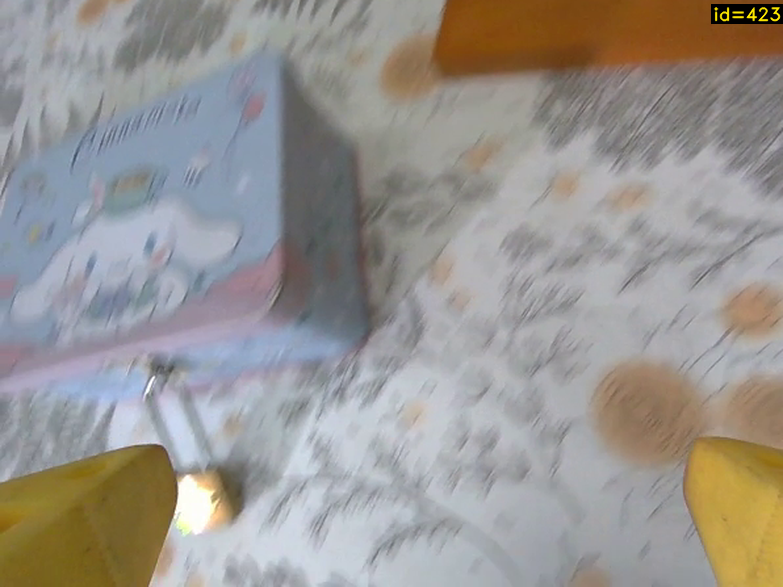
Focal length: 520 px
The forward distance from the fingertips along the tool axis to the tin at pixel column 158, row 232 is 5.2 in.
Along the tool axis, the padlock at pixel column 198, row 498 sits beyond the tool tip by 3.8 in.
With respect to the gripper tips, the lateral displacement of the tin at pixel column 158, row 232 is 4.4 in left.
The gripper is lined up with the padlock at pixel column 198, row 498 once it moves 4.1 in left and 4.7 in down.
